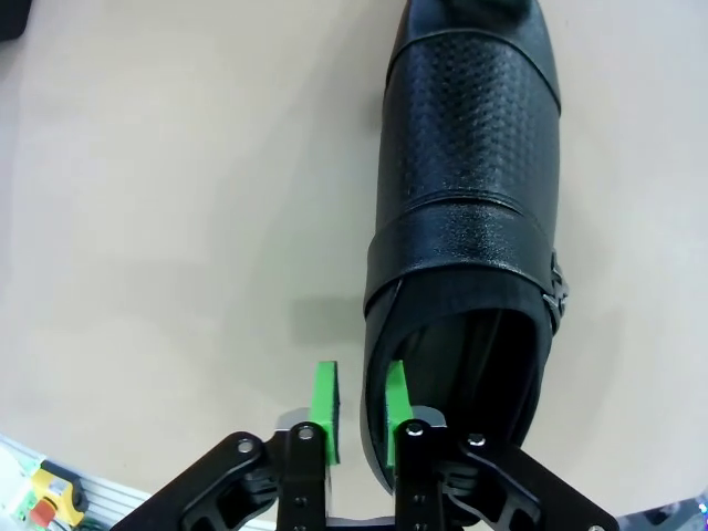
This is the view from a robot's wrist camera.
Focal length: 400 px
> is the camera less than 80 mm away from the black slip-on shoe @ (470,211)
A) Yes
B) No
B
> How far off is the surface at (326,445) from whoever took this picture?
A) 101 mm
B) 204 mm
A
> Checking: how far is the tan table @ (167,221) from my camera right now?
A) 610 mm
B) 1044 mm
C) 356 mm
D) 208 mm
D
